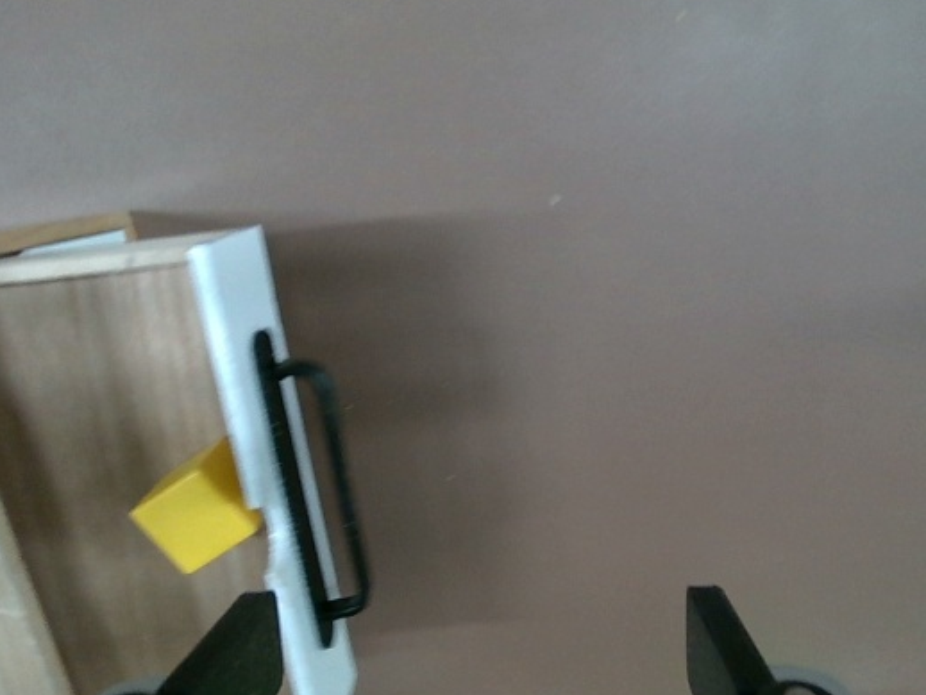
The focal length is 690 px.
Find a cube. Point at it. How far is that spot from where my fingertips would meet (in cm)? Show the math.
Where the fingertips would meet: pixel (484, 599), depth ≈ 16.4 cm
Cube: pixel (197, 508), depth ≈ 39.1 cm
Forward = object depth - fingertip depth = 39.1 - 16.4 = 22.7 cm
Right of the fingertips ≈ -17.8 cm
Down from the fingertips ≈ 3.2 cm
Distance = √(forward² + right² + down²) = √(22.7² + (-17.8)² + 3.2²) = 29.0 cm
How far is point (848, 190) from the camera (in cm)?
50.7
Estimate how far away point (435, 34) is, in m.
0.478
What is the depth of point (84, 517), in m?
0.447
